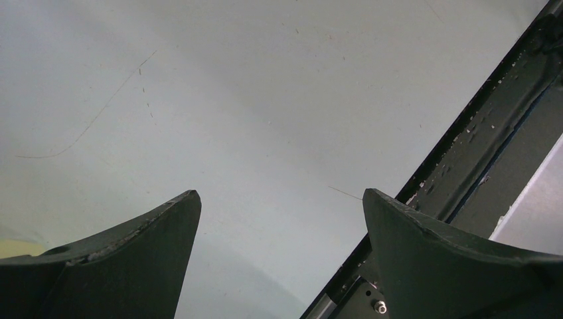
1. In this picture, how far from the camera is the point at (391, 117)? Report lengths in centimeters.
34.7 centimeters
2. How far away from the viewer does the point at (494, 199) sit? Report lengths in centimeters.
36.7 centimeters
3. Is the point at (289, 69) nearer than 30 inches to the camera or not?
yep
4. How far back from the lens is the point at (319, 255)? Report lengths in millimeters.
326 millimeters
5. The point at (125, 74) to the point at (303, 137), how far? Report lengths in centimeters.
19.8 centimeters
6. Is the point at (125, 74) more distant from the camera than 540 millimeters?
nope
